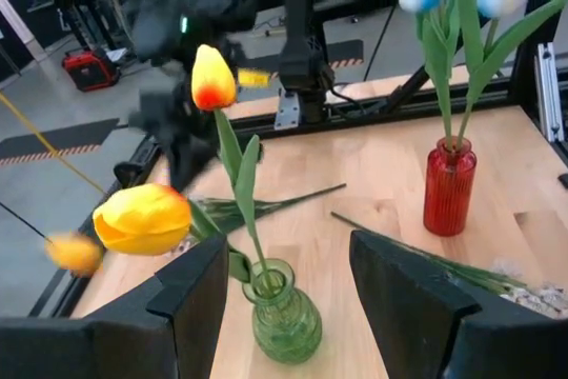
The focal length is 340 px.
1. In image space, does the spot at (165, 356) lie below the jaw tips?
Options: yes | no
yes
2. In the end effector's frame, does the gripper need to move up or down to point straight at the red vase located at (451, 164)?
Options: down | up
down
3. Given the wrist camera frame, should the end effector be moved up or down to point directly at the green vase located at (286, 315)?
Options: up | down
down
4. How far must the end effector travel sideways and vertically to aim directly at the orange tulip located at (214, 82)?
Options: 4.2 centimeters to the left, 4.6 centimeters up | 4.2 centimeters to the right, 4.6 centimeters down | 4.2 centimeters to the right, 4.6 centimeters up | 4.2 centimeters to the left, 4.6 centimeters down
4.2 centimeters to the left, 4.6 centimeters up
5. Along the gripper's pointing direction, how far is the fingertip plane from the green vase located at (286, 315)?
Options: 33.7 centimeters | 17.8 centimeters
17.8 centimeters
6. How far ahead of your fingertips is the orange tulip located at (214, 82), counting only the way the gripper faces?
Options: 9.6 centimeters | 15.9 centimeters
15.9 centimeters
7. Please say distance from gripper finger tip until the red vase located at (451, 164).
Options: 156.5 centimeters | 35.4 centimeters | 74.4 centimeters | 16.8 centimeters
35.4 centimeters
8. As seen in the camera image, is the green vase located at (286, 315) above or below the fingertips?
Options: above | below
below
